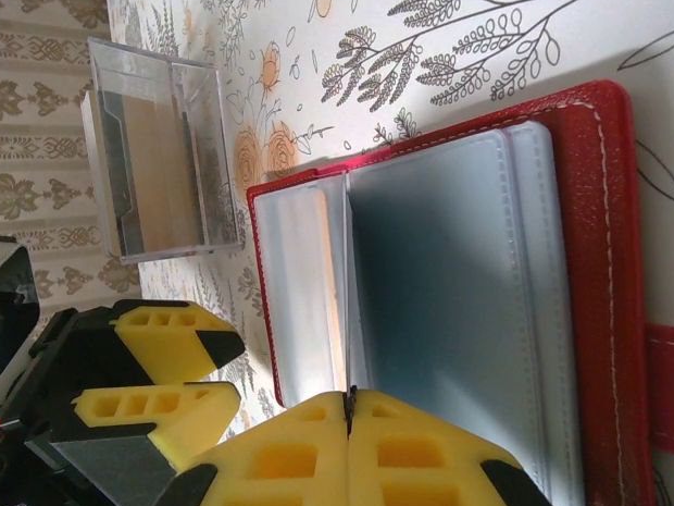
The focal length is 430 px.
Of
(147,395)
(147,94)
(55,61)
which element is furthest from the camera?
(55,61)

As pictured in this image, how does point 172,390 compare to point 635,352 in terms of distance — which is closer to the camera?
point 635,352

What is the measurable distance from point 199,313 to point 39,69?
61.9 centimetres

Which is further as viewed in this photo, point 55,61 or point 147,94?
point 55,61

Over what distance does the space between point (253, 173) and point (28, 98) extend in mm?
614

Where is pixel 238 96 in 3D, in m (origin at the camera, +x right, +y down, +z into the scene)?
(-0.050, -0.080, 0.217)

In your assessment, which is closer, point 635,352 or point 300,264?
point 635,352

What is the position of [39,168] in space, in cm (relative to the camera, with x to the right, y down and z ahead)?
(-45.4, -12.9, 64.6)

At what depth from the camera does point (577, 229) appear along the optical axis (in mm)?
74

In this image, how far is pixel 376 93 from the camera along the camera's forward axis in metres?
0.12

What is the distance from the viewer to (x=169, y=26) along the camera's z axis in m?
0.32

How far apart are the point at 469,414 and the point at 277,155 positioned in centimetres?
13.3

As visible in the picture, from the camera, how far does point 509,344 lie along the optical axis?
0.08 metres

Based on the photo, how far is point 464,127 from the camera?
9.4 centimetres

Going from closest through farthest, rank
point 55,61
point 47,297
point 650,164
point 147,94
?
point 650,164, point 147,94, point 55,61, point 47,297

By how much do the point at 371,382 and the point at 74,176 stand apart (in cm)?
71.4

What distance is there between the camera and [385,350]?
11.7 cm

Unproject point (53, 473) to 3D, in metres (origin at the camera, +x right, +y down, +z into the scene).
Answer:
(-0.118, 0.092, 0.177)

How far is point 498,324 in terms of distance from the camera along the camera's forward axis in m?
0.09

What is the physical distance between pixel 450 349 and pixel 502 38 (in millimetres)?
68

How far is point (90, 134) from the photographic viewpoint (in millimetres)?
220

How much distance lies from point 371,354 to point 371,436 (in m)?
0.05

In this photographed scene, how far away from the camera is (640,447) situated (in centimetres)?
7.3
